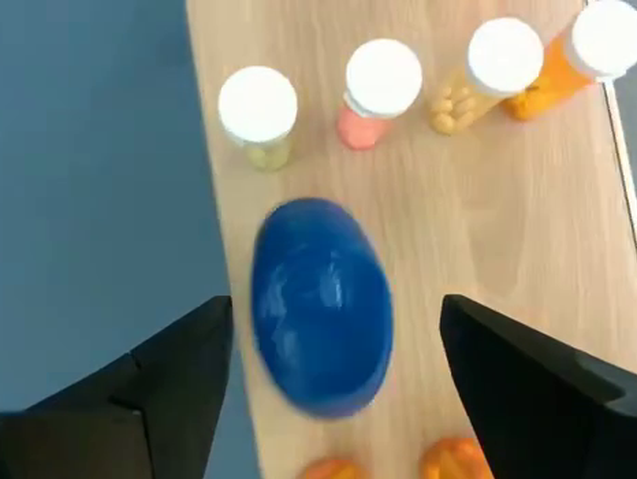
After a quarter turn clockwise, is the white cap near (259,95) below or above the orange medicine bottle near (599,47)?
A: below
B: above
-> B: above
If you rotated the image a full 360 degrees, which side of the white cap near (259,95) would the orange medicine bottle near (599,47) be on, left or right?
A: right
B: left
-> A: right
